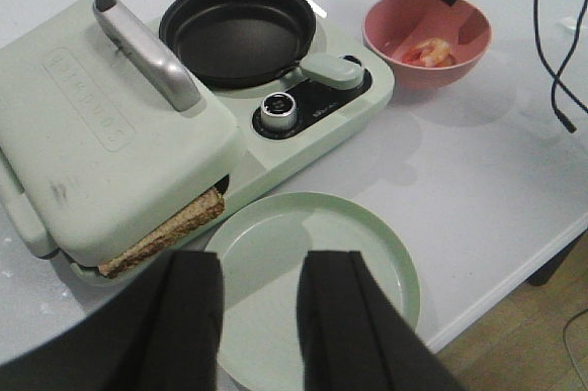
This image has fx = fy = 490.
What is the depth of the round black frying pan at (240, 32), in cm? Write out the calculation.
Actual size: about 16.4 cm
Edge pixels: (159, 32), (314, 32)
Size in pixels = 314 - 159 = 155 px
Depth = focal length * actual size / size in pixels = 490 * 16.4 / 155 = 51.8 cm
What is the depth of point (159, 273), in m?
0.10
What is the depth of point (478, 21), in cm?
54.7
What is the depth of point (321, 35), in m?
0.54
